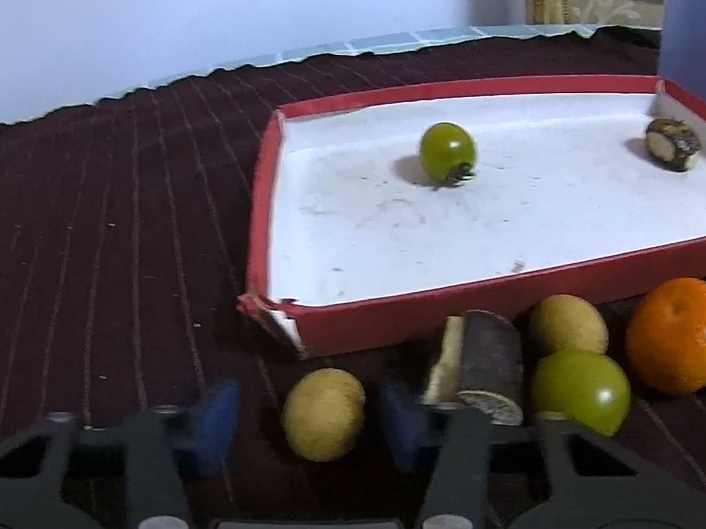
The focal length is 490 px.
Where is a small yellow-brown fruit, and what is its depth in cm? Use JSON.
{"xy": [325, 414], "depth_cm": 13.1}
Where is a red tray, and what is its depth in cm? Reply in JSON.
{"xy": [538, 286], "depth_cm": 16.1}
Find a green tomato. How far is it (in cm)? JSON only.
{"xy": [448, 152], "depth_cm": 24.9}
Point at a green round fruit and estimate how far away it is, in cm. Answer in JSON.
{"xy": [580, 390], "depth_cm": 12.3}
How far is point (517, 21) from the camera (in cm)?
70.3
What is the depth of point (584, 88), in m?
0.300
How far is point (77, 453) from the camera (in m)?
0.082
